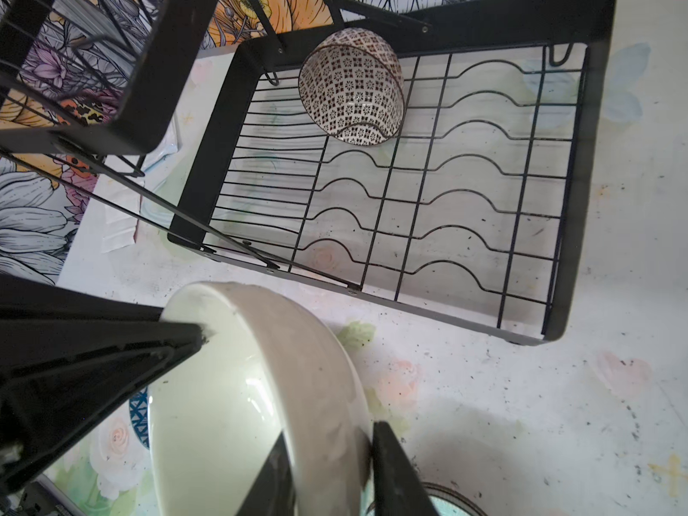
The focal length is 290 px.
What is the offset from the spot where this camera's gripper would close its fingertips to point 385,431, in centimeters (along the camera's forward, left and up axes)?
(-0.6, -1.7, 0.6)

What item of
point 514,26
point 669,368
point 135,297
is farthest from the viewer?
point 135,297

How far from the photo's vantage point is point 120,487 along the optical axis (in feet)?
1.172

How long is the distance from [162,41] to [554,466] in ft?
1.166

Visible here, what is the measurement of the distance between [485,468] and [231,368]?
0.234 meters

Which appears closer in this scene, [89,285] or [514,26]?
[514,26]

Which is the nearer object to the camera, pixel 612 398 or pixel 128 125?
pixel 128 125

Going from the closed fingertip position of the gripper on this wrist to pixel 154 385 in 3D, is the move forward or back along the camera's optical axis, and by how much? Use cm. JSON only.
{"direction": "forward", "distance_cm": 4.6}

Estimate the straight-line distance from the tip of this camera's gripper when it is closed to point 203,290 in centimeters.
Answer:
6.5

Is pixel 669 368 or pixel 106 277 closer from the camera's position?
pixel 669 368

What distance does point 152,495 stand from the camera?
0.338m

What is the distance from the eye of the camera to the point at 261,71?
1.439 feet

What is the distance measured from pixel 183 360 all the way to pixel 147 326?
26 millimetres

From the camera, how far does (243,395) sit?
142 mm

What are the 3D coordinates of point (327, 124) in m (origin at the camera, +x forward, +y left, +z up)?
(0.351, 0.021, 0.147)

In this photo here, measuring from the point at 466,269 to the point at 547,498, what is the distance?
181 mm

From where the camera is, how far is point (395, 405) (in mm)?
277

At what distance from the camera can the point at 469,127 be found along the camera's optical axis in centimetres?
31.5

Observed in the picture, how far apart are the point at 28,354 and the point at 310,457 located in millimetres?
99

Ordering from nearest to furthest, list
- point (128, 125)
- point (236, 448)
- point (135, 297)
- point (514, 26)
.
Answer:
1. point (128, 125)
2. point (236, 448)
3. point (514, 26)
4. point (135, 297)

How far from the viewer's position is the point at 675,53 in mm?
287

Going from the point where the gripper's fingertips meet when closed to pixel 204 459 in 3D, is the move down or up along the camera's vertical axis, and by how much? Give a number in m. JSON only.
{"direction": "down", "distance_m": 0.039}

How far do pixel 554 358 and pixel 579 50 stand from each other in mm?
276

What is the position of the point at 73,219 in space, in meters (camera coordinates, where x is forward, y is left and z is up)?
(0.593, 0.570, 0.076)

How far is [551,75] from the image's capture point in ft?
0.987

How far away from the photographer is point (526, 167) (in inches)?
11.23

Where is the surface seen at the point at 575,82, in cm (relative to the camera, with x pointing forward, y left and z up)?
(29.3, -22.0, 15.6)
